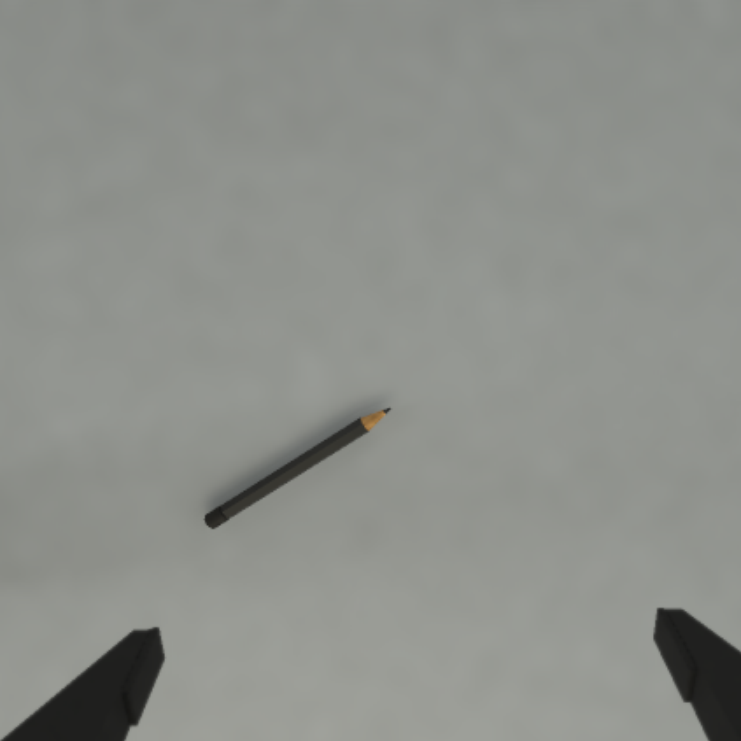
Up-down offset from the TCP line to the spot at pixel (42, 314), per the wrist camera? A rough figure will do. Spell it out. Up: two centimetres.
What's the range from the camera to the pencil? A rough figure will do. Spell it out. Thirty-four centimetres.
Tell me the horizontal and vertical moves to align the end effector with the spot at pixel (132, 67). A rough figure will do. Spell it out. Left: ten centimetres, up: twelve centimetres.
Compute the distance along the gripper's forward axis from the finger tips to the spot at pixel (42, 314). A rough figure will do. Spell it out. Eighteen centimetres.
